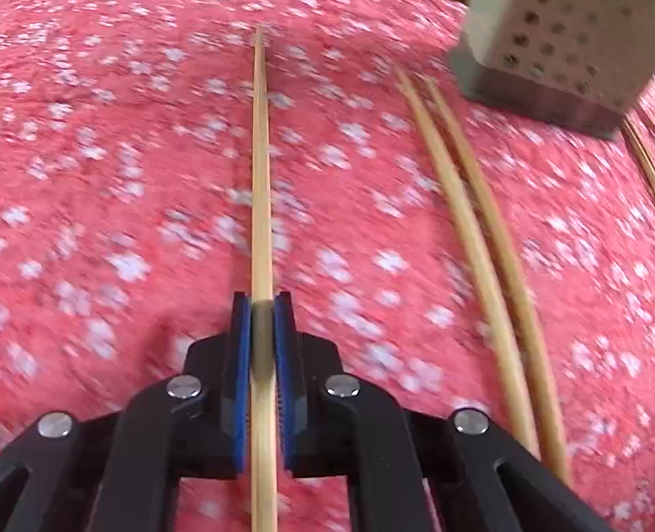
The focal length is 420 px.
Q: how about the point at [164, 164], is it farther than 8.2 cm from the camera
A: yes
Q: What is the true 3D distance from the point at [271, 300] to the point at [504, 295]? [centimeters] Just the number.
A: 9
Q: I want to know how far the point at [580, 141] is from the point at [510, 168]. [centimeters] Just the number.
A: 8
Q: At what distance from the camera does the point at [271, 300] appear? [centimeters] Just the number.
A: 13
Q: delta depth the point at [580, 141] vs the point at [203, 116]? [centimeters] Just the number.
A: 5
Q: If you stretched a string from the point at [203, 116] straight to the point at [164, 164], how long would it be? [centimeters] Just the number.
A: 3
Q: Estimate the camera's range to the point at [29, 449]. [centimeters] Just the number.
A: 5
